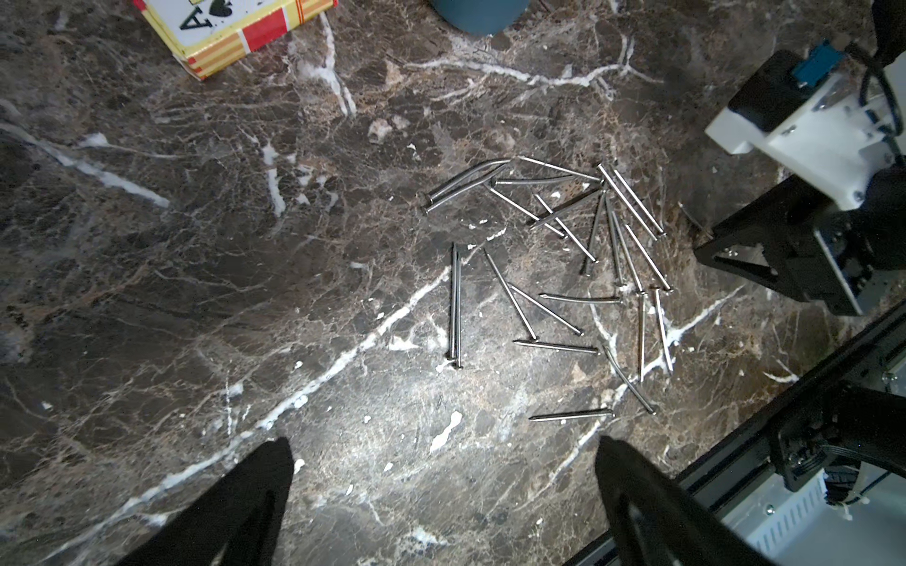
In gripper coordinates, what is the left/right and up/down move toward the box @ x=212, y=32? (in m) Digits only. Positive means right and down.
-0.117, -0.118
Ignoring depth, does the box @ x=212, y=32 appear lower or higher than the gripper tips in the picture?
higher
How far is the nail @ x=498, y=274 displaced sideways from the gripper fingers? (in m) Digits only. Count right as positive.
+0.038
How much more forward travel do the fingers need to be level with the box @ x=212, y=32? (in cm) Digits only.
13.2
